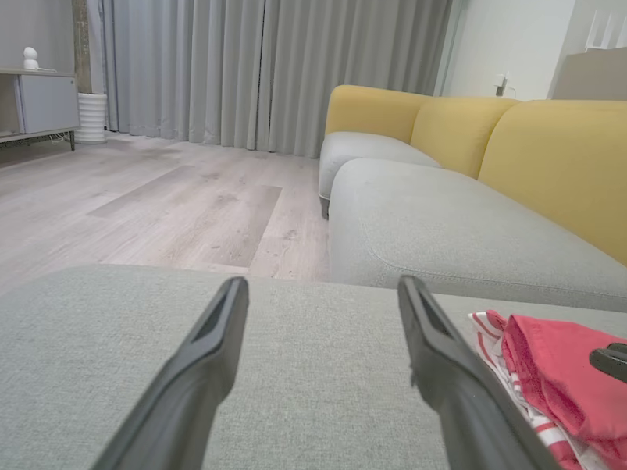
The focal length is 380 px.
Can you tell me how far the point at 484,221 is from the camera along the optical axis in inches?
31.49

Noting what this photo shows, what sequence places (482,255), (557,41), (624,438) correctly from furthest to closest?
(557,41)
(482,255)
(624,438)

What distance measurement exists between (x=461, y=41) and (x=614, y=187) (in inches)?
99.57

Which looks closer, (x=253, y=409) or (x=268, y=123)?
(x=253, y=409)

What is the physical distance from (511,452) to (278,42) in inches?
148.41

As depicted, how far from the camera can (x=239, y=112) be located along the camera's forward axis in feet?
11.765

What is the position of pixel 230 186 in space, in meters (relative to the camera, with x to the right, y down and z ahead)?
(-0.485, -0.281, 2.266)

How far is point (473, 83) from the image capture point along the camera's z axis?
102.92 inches

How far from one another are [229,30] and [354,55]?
110.0 centimetres

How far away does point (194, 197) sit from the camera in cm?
195.8

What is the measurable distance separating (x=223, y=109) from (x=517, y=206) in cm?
307.5

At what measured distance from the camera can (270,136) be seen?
3654 mm

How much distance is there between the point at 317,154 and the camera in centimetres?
367.5

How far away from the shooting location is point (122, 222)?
1528 mm

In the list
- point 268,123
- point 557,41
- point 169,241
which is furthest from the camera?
point 268,123

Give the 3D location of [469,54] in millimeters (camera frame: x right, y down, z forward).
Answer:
(1112, -1290, 2748)

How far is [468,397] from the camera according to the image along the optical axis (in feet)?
0.214

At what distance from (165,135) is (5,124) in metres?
1.588

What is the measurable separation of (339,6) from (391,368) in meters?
3.645

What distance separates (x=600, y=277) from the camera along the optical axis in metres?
0.644

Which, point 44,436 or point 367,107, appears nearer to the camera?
point 44,436

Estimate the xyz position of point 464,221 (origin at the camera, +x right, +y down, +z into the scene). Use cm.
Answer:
(31.1, -2.8, 78.4)

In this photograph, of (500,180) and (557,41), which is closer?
(500,180)
